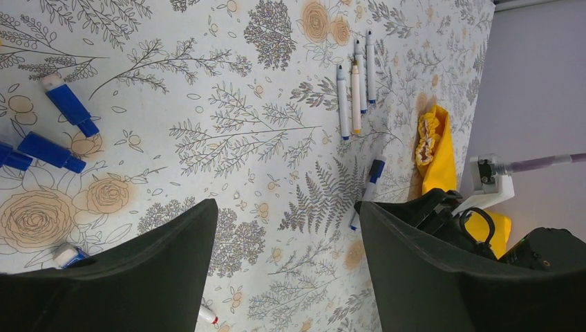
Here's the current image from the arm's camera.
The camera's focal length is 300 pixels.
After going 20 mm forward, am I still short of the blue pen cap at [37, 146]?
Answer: yep
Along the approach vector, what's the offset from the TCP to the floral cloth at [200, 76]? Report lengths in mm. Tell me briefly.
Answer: Looks like 131 mm.
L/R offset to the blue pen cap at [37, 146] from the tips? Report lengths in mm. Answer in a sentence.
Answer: I'd say 148 mm left.
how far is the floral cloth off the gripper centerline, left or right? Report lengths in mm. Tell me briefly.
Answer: 74 mm left or so.
